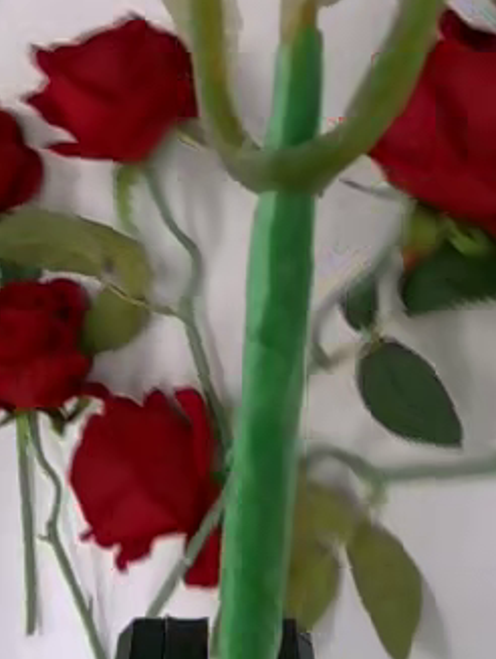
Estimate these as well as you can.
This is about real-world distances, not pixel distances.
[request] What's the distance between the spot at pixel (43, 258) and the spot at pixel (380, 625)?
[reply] around 24.6 cm
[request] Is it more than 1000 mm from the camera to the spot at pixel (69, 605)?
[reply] no
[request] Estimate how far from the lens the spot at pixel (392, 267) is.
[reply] around 34.1 cm
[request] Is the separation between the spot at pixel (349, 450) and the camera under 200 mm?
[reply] no
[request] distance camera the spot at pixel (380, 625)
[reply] around 36.9 cm
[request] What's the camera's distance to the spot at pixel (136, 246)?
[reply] around 37.7 cm
